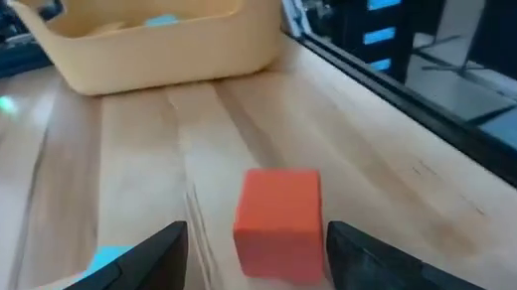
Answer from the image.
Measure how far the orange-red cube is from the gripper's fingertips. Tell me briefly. approx 0.7 cm
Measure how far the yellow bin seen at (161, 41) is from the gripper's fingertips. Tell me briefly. approx 18.4 cm
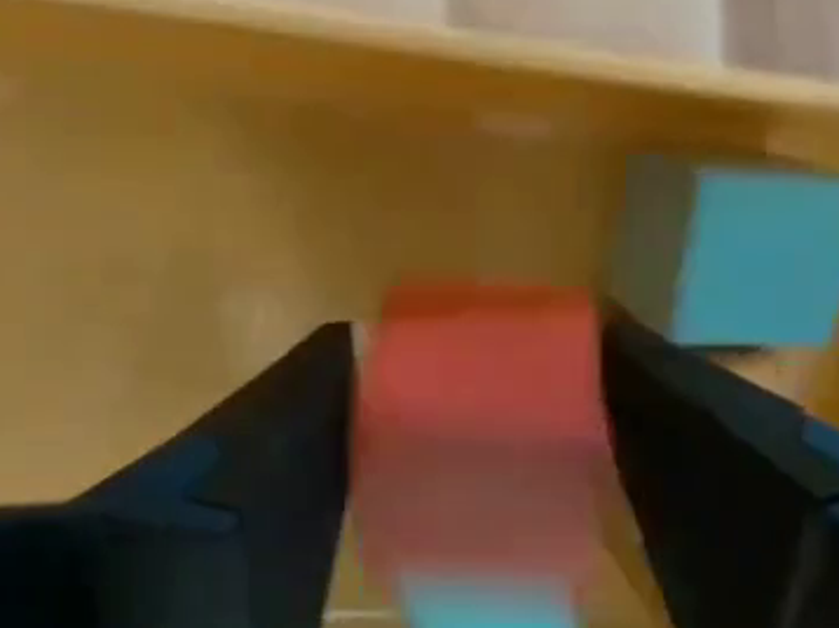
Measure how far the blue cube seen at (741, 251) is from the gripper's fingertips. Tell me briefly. approx 4.6 cm
